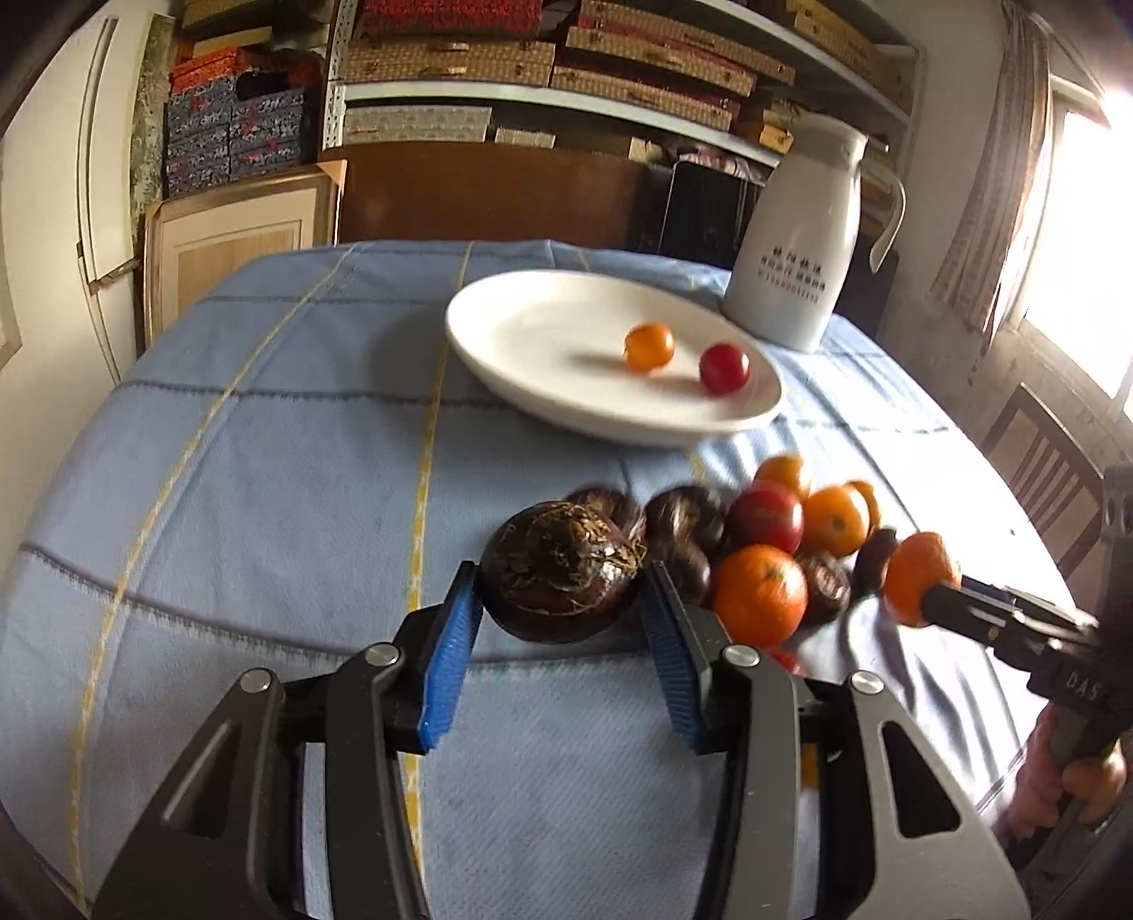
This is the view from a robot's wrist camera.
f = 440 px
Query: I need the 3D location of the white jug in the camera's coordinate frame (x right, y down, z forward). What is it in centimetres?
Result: 26.0, -22.7, 40.0
